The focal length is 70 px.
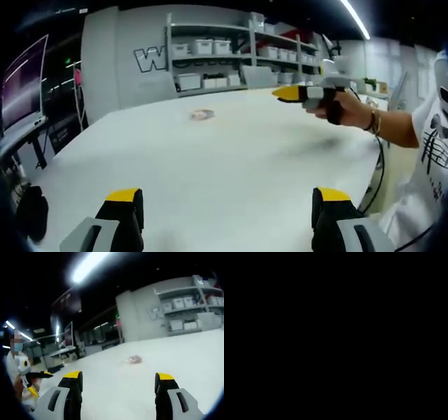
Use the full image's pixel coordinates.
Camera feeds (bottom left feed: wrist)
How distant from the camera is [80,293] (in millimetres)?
580

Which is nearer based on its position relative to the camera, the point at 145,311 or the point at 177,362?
the point at 177,362

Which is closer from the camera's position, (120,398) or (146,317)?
(120,398)

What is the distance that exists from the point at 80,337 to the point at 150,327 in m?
4.510

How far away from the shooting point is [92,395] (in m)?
0.163

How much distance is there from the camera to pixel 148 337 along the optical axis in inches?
125.29

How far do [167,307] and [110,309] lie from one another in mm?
3000

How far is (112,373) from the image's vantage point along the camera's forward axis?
302 mm

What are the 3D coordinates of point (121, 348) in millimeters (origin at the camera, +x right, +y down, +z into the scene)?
(65, 118, 850)

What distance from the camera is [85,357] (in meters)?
0.708

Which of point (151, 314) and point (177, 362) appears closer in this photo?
point (177, 362)

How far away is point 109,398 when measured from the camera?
0.149 metres

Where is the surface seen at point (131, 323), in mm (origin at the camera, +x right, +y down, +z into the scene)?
(706, -741, 3441)

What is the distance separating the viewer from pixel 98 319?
448.7 centimetres

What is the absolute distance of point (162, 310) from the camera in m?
2.050

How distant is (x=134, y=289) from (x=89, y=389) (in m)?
4.041

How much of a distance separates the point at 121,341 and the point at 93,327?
91.34 inches
